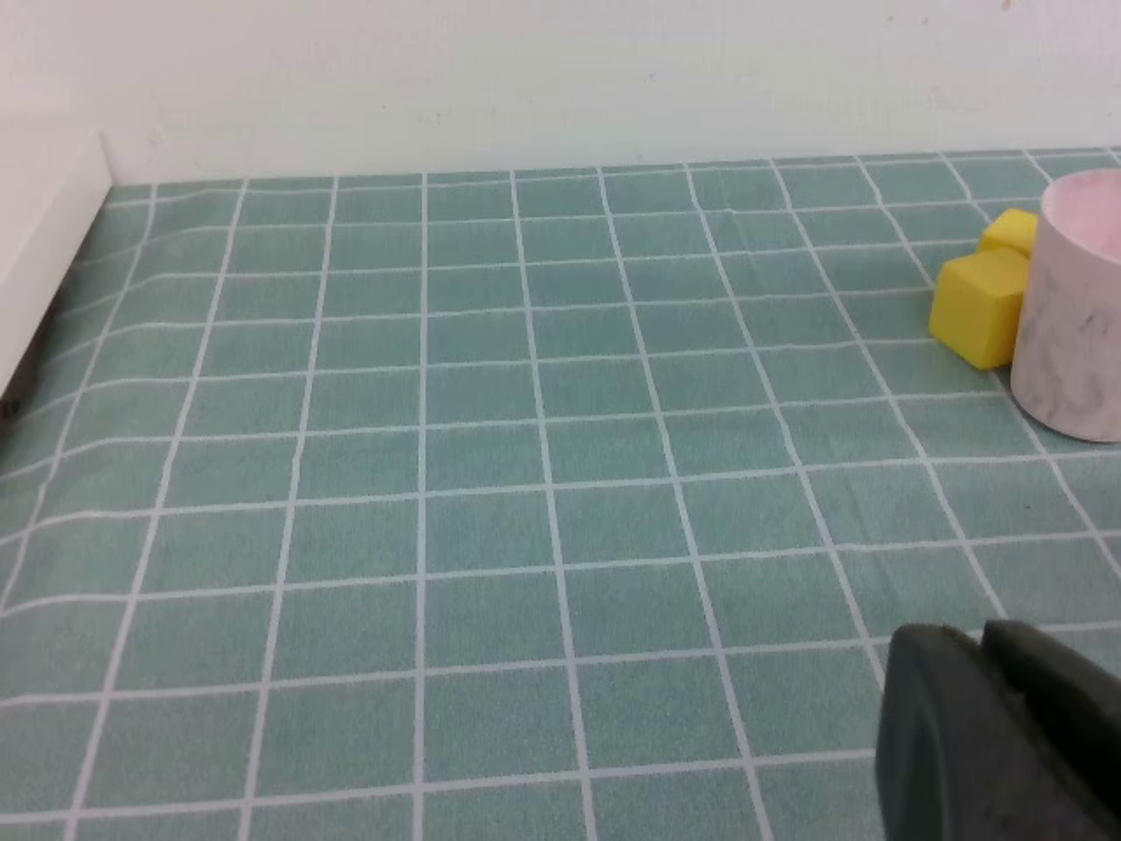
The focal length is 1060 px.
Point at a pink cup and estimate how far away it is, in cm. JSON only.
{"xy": [1083, 307], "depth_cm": 38.8}
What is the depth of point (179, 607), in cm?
36.4
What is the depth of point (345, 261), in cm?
54.2
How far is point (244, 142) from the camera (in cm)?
60.3
